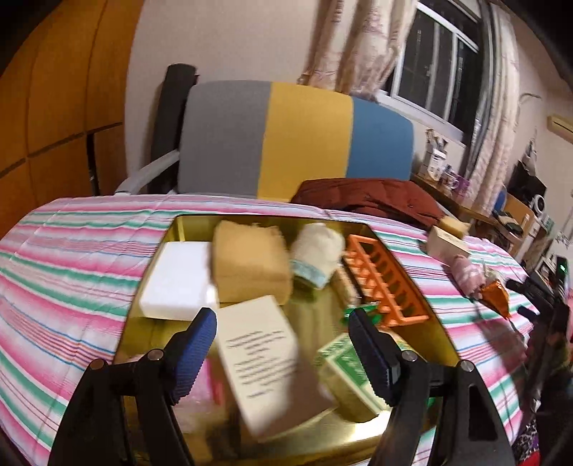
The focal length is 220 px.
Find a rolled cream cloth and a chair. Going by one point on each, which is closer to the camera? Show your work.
Rolled cream cloth: pixel (317, 252), depth ≈ 23.4 cm
Chair: pixel (301, 136), depth ≈ 82.9 cm
Compare the depths: 23.4 < 82.9
Closer to the camera: rolled cream cloth
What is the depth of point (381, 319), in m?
0.193
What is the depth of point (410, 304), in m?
0.200
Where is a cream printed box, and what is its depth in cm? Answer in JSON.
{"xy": [265, 362], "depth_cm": 11.7}
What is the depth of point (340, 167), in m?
0.892
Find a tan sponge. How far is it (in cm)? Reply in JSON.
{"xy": [249, 263], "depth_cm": 19.5}
